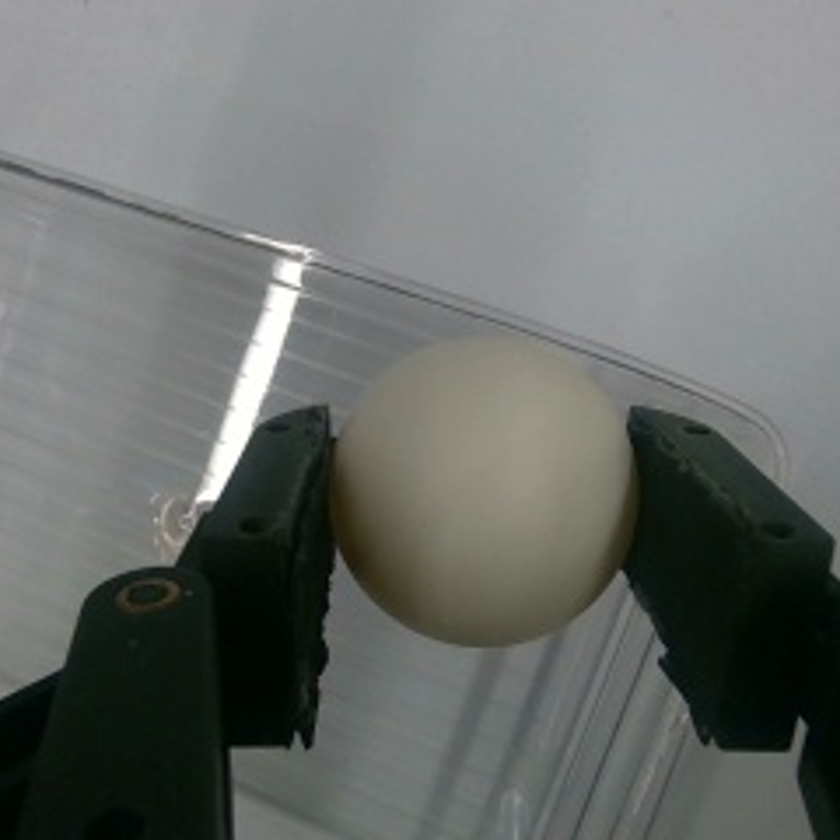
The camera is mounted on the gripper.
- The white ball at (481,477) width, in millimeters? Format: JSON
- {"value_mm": 34}
